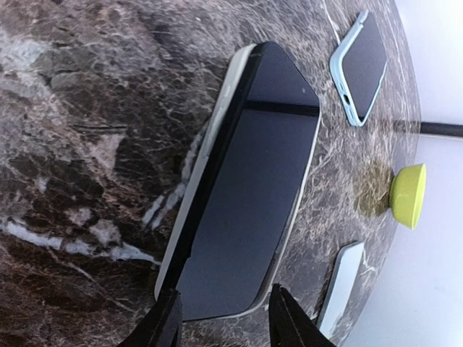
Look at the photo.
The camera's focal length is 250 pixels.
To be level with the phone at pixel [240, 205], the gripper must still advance 0.040 metres.
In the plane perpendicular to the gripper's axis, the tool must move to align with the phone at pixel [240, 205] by 0.007 metres right and 0.022 metres up.
